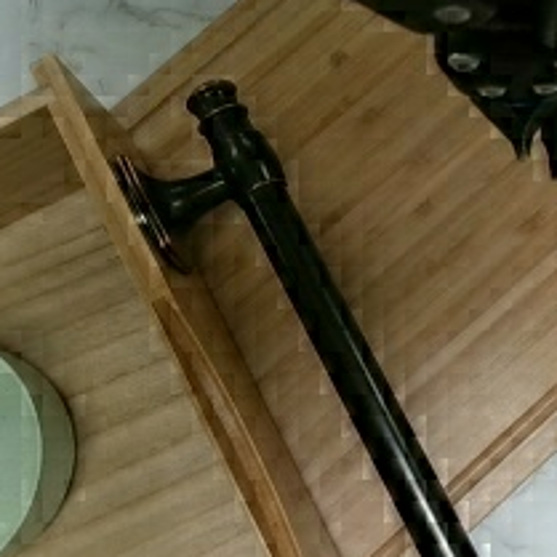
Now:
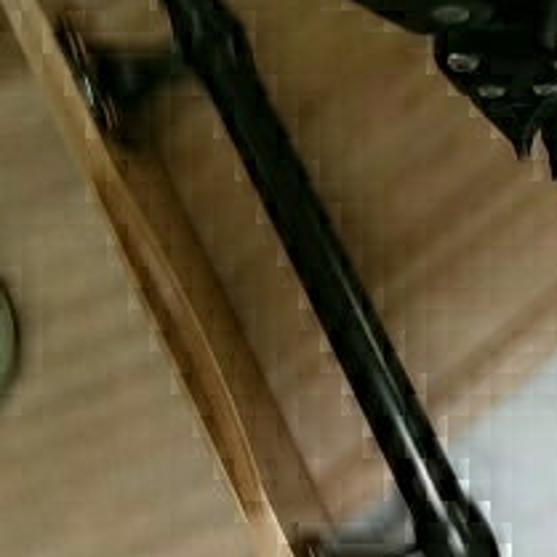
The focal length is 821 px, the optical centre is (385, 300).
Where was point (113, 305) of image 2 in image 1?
[161, 409]
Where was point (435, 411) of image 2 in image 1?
[458, 497]
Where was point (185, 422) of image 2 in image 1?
[229, 515]
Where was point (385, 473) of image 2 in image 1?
out of view
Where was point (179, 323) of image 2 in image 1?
[231, 433]
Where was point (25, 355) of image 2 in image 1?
[81, 458]
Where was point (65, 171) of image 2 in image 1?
[115, 288]
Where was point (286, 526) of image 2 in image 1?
out of view
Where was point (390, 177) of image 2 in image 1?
[408, 281]
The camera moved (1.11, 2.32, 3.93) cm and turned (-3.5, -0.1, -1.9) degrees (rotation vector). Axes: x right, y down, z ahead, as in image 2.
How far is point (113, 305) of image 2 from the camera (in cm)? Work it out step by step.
In image 1: (161, 409)
Lens distortion: small
Corrected for the turn = (161, 409) rotated by (3.5, 0.1, 1.9) degrees = (161, 351)
Parallax in x = 161 - 113 = 48 px
Pixels from centre = 161 - 385 = -224 px
Depth = (focal length * move right - pixels from centre * move ahead) / parallax = (821 * 1.11 - (-224) * 3.93) / 48 = (911.31 - (-880.32)) / 48 = 1791.63 / 48 = 37.3 cm
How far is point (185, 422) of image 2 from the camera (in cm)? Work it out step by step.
In image 1: (229, 515)
Lens distortion: small
Corrected for the turn = (229, 515) rotated by (3.5, 0.1, 1.9) degrees = (226, 457)
Parallax in x = 226 - 185 = 41 px
Pixels from centre = 226 - 385 = -159 px
Depth = (focal length * move right - pixels from centre * move ahead) / parallax = (821 * 1.11 - (-159) * 3.93) / 41 = (911.31 - (-624.87)) / 41 = 1536.18 / 41 = 37.5 cm
